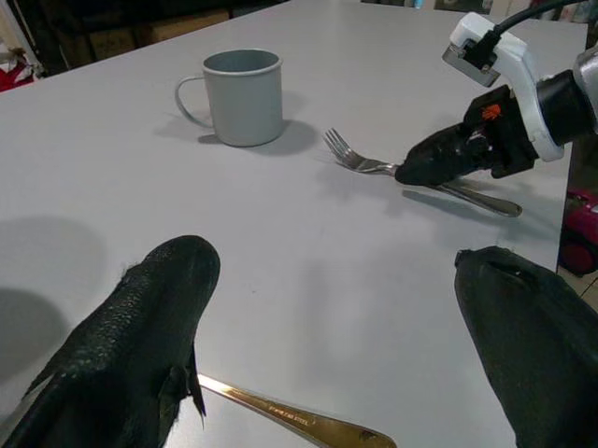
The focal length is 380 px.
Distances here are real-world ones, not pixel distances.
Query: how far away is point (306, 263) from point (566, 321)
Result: ~213 millimetres
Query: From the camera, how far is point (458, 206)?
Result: ~319 millimetres
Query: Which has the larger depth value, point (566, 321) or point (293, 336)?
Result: point (293, 336)
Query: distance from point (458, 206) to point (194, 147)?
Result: ~268 millimetres
